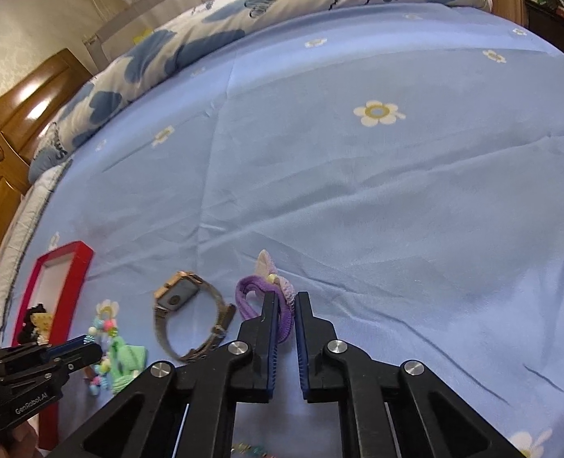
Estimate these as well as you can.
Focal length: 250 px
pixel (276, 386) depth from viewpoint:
120 millimeters
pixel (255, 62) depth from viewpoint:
426 millimeters
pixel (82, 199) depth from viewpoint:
389 millimeters
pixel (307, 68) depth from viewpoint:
331 millimeters
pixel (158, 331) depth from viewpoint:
159 millimeters
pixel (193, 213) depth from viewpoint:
226 millimeters
